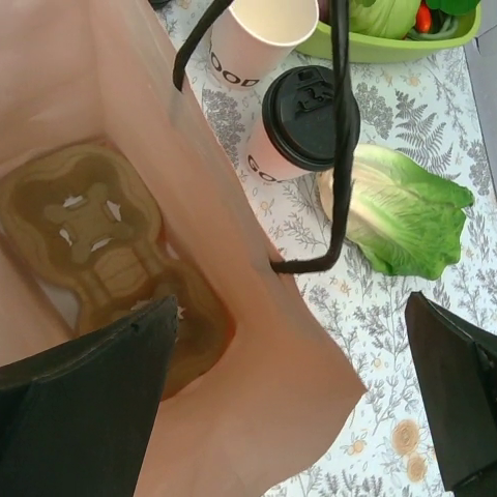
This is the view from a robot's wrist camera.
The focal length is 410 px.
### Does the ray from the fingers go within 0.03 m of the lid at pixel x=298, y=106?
no

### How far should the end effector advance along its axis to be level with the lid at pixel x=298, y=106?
22.6 cm

